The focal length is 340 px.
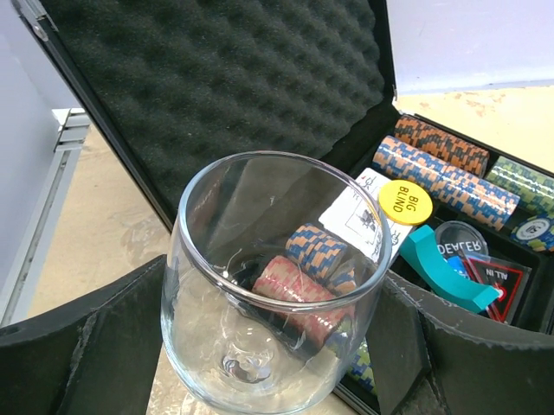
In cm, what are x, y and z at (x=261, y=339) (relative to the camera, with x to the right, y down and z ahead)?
(-0.6, 3.9, 10.2)

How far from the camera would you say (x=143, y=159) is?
0.20m

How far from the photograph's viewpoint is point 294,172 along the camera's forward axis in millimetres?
151

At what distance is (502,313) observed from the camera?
10.49 inches

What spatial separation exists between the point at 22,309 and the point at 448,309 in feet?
1.14

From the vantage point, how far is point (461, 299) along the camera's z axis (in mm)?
250

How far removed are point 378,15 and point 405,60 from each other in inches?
6.05

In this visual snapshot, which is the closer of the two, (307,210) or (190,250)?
(190,250)

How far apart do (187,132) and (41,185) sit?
0.925 ft

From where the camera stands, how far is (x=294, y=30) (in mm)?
271

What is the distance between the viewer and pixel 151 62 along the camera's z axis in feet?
0.64

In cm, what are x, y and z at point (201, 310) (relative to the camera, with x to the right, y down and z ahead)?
(-2.5, 3.1, 10.3)

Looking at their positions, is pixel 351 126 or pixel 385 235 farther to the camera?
pixel 351 126

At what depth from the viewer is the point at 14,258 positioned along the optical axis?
0.34 metres

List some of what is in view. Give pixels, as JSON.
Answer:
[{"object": "upright wine glass", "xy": [277, 285]}]

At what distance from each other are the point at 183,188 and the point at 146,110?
5.5cm

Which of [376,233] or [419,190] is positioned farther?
[419,190]

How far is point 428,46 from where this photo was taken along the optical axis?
460 millimetres
